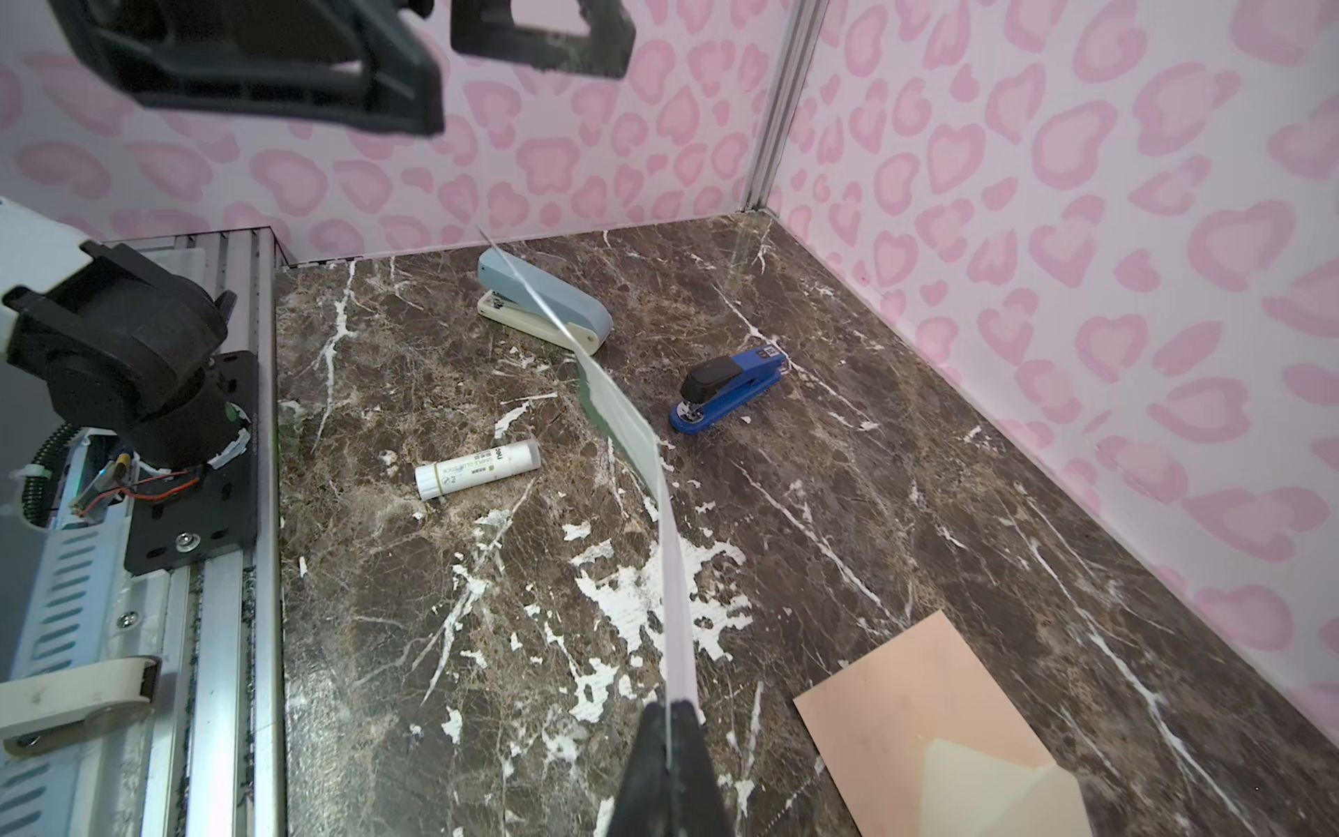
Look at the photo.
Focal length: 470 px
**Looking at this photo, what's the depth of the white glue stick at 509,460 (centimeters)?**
It's about 39.7 centimeters away.

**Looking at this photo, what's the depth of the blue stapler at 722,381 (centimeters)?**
It's about 45.0 centimeters away.

